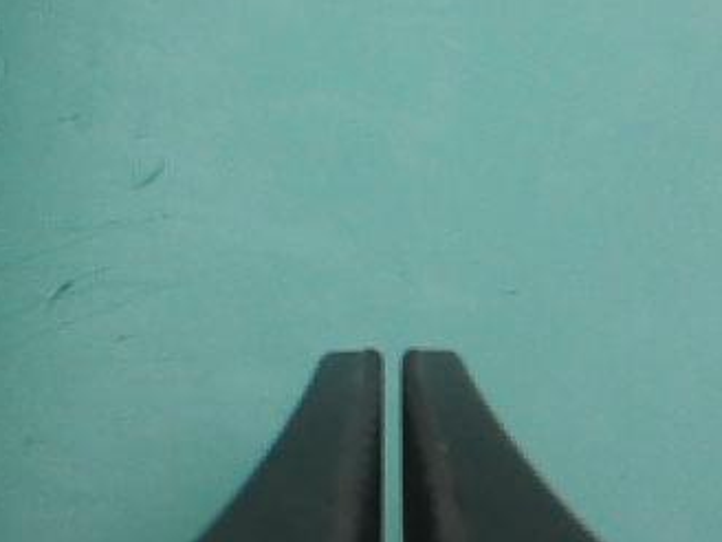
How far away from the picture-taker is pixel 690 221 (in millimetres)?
264

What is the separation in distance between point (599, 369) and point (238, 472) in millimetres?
84

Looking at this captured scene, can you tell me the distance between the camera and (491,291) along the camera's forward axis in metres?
0.255

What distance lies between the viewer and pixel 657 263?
0.260 m

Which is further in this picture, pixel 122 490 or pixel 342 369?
pixel 122 490

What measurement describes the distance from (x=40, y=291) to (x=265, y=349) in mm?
51

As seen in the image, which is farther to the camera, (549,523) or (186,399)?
(186,399)

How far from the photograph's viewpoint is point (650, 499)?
0.246 m

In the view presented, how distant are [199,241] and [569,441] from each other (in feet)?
0.310

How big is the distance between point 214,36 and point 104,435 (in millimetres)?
97

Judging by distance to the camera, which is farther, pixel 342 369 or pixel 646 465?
pixel 646 465

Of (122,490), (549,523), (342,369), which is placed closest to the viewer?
(549,523)

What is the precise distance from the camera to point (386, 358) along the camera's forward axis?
24.8 cm

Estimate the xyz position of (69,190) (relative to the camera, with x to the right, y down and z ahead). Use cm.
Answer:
(-6.7, -1.8, 25.0)

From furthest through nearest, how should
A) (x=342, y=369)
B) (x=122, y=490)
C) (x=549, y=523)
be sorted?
(x=122, y=490), (x=342, y=369), (x=549, y=523)

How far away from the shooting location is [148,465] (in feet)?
0.779

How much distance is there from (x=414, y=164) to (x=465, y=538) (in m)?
0.182

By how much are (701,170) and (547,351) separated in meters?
0.061

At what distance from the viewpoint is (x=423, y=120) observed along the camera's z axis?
0.263 m

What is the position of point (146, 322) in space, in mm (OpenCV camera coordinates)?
(-47, 11, 245)

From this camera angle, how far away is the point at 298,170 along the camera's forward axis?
0.257 meters

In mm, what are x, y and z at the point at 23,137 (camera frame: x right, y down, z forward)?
(-78, -31, 251)

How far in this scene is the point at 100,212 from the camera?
249 millimetres
